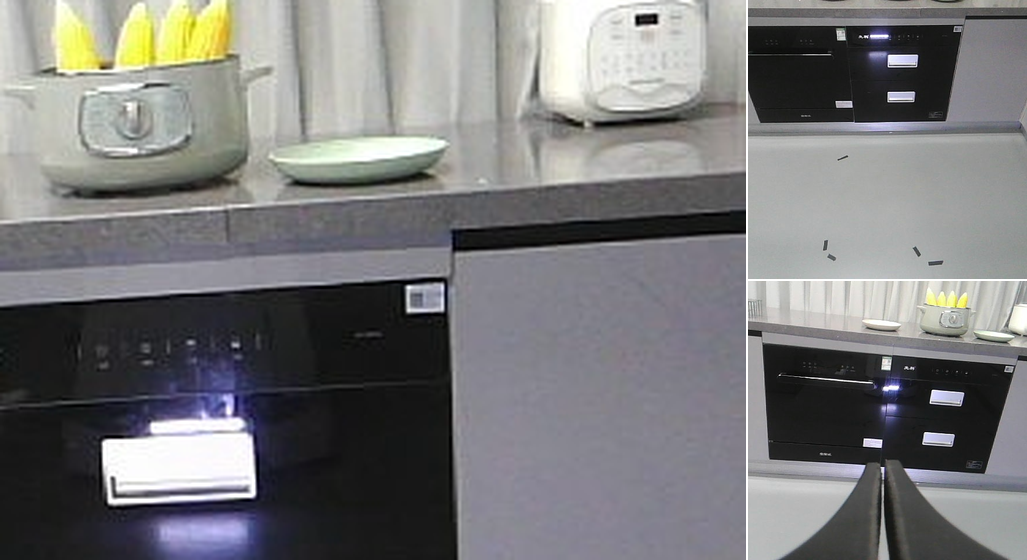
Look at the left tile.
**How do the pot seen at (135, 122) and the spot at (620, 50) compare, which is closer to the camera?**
pot seen at (135, 122)

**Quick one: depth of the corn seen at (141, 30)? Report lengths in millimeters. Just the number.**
1591

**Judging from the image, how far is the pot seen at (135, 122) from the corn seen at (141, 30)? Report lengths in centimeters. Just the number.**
23

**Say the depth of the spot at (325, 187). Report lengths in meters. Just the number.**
1.41

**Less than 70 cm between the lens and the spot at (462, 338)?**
No.

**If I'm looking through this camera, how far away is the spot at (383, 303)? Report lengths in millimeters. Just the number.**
1376

